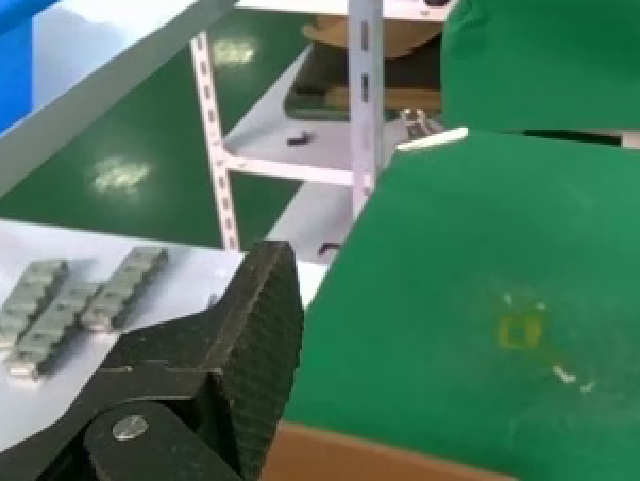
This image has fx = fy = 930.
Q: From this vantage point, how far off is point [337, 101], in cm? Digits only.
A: 193.2
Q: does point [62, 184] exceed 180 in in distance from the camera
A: No
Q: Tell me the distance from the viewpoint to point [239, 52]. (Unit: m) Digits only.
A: 2.994
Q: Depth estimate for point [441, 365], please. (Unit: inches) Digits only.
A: 25.8
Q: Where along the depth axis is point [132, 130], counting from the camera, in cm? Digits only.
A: 262.0
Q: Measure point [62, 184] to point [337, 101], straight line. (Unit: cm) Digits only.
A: 83.0
